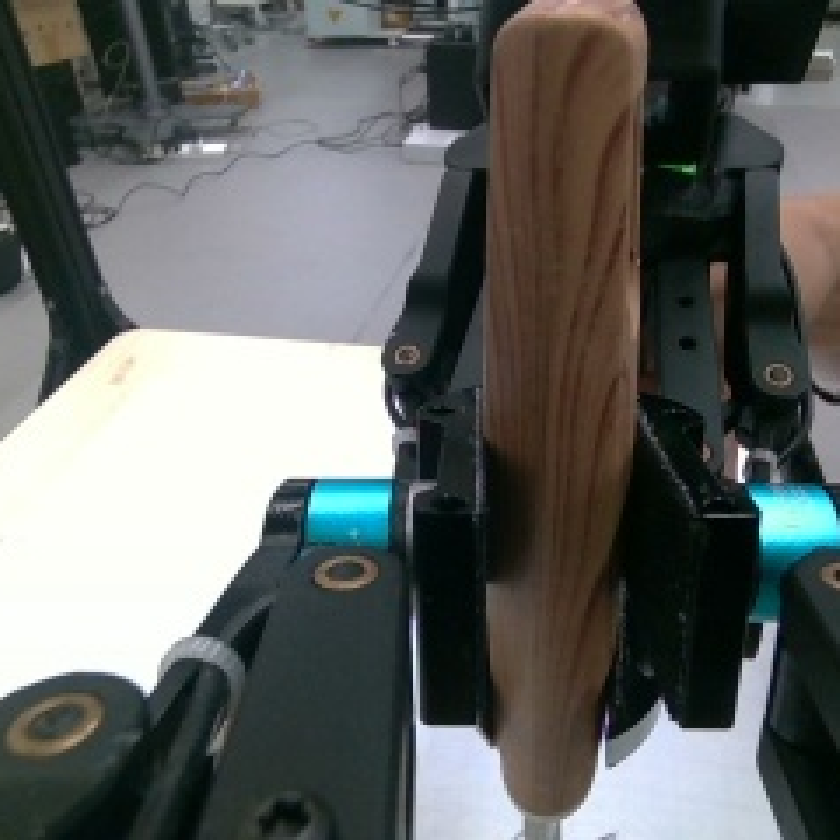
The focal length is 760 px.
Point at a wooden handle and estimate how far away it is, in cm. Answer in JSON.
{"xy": [568, 43], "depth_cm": 7.2}
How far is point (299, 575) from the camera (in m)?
0.071
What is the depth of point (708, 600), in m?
0.077
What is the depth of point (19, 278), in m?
2.141
